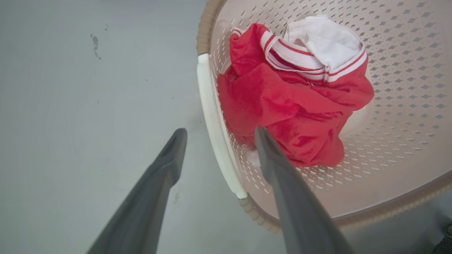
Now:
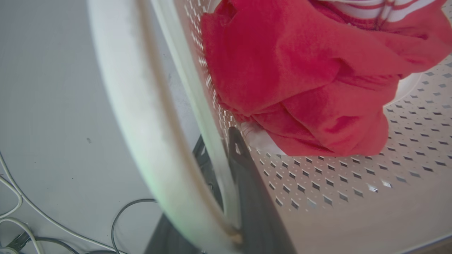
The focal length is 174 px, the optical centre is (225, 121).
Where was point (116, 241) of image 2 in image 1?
out of view
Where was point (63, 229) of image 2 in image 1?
out of view
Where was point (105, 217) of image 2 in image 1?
out of view
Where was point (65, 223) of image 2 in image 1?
out of view
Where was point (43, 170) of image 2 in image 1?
out of view
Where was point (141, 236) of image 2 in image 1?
out of view
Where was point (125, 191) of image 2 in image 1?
out of view
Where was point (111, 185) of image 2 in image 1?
out of view
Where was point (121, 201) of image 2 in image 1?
out of view
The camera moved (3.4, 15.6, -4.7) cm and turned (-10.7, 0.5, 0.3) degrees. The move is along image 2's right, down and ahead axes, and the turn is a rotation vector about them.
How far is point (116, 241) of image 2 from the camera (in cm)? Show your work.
Same point in image 1: out of view, so can't triangulate
Estimated depth ≈ 44.4 cm
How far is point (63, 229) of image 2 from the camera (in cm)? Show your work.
Same point in image 1: out of view, so can't triangulate
Estimated depth ≈ 42.8 cm
